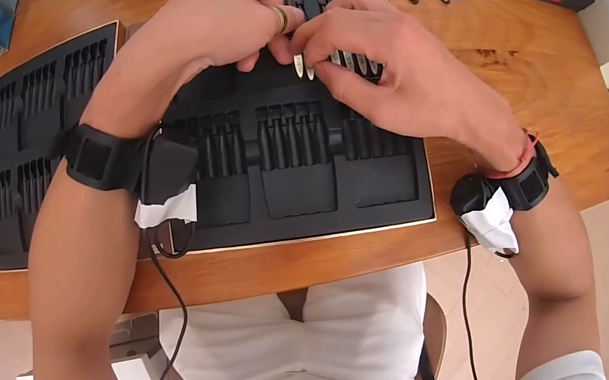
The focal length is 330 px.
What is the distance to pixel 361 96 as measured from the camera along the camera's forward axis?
0.211m

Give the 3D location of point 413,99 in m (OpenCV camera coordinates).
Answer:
(0.071, -0.059, 0.198)

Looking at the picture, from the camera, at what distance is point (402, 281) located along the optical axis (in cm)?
48.4

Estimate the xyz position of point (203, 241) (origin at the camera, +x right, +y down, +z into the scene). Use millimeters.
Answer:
(-81, 40, 249)

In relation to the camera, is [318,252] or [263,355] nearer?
[318,252]

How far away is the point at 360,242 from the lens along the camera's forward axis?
0.278 metres

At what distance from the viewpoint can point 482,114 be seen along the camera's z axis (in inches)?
7.83

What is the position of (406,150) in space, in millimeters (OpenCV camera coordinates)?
(90, -36, 276)

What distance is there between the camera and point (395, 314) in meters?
0.448

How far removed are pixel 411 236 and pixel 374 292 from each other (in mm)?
219

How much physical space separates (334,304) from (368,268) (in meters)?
0.213

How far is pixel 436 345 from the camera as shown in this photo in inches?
20.41

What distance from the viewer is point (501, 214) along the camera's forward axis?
23.1 centimetres

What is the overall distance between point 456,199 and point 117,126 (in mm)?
245

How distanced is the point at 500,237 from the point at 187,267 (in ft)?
0.900

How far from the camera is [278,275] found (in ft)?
0.901

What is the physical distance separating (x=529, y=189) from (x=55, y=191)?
34.6cm

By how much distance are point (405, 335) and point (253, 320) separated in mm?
236

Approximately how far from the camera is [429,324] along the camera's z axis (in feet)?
1.722
